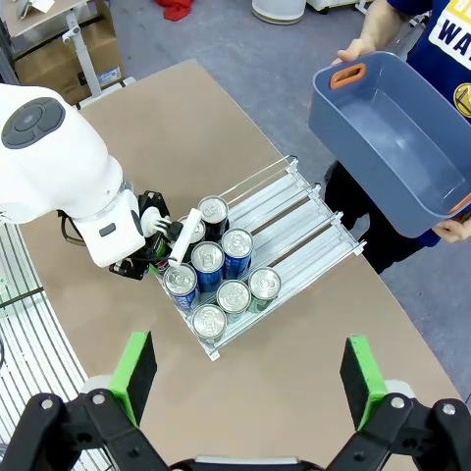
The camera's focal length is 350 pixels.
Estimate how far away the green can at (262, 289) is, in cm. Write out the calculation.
True span ~ 4.5 cm
Edge pixels: (250, 289), (280, 289)
Span in pixels = 280 - 250 = 30 px
Depth = focal length * true span / span in pixels = 350 * 4.5 / 30 = 52.5 cm
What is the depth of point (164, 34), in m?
2.085
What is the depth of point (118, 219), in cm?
39.0
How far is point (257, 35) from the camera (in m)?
2.123
